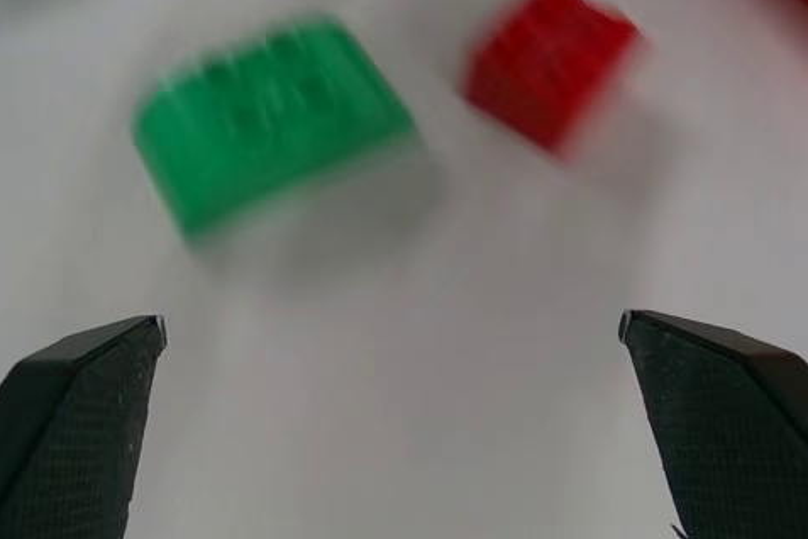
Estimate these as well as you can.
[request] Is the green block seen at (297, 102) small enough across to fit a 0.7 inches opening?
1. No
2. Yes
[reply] 1
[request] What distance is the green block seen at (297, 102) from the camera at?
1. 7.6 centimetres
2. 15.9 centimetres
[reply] 2
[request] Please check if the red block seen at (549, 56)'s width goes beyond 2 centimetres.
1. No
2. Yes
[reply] 2
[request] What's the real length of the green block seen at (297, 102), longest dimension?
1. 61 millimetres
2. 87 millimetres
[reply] 1
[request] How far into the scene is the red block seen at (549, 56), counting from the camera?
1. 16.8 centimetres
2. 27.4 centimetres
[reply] 1
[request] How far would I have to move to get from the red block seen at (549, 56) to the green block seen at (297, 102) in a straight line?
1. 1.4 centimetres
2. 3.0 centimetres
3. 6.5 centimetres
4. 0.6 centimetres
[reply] 3
